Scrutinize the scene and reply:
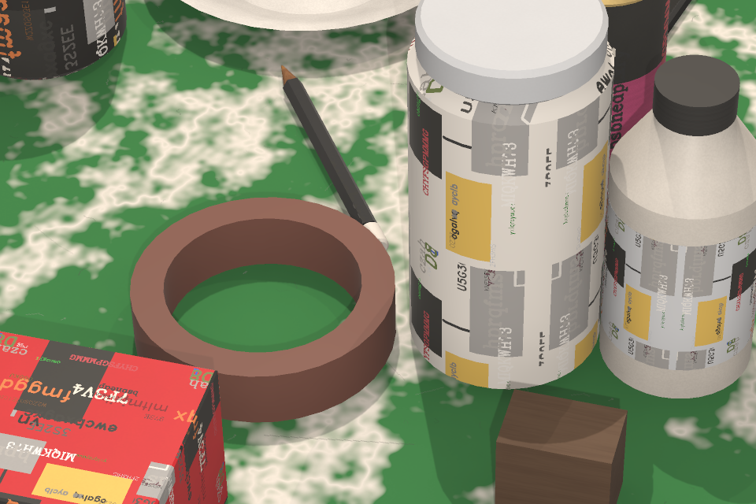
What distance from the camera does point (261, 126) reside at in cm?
110.4

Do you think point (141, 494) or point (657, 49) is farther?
point (657, 49)

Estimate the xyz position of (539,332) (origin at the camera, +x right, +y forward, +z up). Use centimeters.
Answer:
(5.9, 95.8, -3.0)

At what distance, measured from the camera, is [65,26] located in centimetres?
110.8

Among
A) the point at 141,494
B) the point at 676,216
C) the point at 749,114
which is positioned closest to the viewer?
the point at 141,494

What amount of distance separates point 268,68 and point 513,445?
0.933 ft

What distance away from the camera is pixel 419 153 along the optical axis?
0.925 meters

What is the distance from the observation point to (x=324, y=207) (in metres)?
1.027

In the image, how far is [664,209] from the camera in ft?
3.021

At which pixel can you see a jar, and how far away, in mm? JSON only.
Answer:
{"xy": [508, 186], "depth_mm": 909}

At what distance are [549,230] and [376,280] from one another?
9.5cm

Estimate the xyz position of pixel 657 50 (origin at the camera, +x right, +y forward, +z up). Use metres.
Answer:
(0.105, 0.974, 0.076)

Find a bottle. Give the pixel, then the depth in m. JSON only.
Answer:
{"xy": [682, 238], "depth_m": 0.926}

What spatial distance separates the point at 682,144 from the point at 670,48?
0.232m

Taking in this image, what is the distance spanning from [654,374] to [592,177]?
91 millimetres

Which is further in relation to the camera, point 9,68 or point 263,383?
point 9,68

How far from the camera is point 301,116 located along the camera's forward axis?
1099 millimetres

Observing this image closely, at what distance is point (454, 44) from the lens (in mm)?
892

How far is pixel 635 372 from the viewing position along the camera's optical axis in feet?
3.207
